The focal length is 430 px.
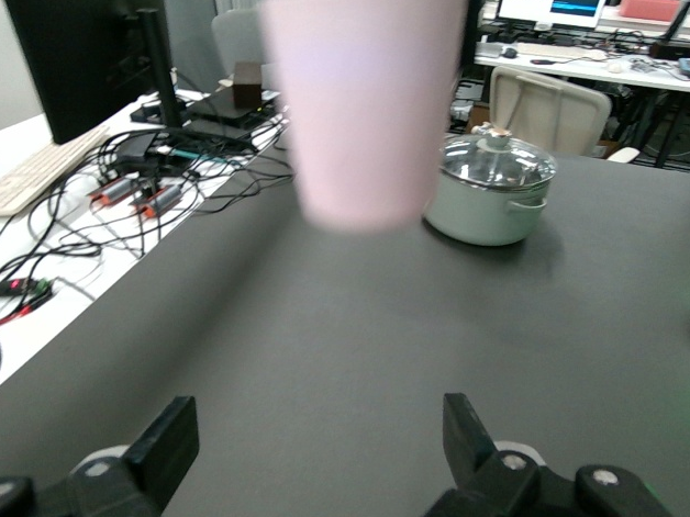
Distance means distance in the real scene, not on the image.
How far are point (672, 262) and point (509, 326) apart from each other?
42.9 cm

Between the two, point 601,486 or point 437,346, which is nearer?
point 601,486

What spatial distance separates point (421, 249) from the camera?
822mm

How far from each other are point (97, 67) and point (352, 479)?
872 mm

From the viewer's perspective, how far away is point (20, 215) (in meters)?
0.85

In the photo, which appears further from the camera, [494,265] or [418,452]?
[494,265]

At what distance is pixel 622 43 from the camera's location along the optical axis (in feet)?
7.92

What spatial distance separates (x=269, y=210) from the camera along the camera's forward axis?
90.5 cm

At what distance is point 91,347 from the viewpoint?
0.60m

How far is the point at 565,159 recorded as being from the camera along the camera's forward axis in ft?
3.88

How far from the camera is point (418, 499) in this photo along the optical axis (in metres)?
0.46

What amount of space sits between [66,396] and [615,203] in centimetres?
114.3

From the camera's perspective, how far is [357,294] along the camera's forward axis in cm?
71.6

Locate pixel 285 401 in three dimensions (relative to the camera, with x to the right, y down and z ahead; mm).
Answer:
(-78, 186, 552)

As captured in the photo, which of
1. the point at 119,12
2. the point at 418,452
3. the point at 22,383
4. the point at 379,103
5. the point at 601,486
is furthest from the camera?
the point at 119,12

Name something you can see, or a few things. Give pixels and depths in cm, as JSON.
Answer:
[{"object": "cup", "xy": [360, 114], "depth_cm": 18.0}]

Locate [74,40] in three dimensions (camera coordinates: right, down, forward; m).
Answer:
(-0.486, -0.392, 0.765)

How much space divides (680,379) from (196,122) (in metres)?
1.19
